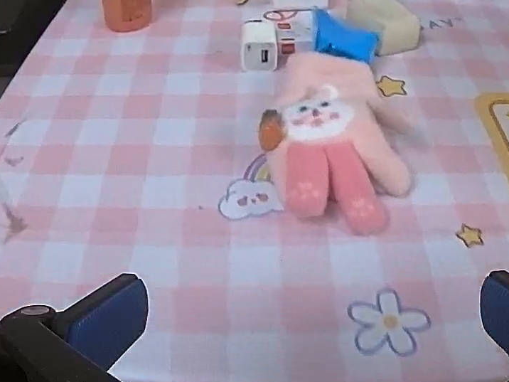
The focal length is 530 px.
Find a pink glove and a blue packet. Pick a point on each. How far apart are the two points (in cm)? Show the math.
Pink glove: pixel (331, 139), depth ≈ 31.3 cm
Blue packet: pixel (345, 35), depth ≈ 39.5 cm
Offset across the image ≈ 8.1 cm
Depth offset = 39.5 - 31.3 = 8.2 cm
Total distance = sqrt(offset across the image^2 + depth offset^2) = sqrt(8.1^2 + 8.2^2) = 11.5 cm
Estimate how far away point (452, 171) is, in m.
0.335
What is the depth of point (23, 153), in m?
0.314
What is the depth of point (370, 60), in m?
0.389
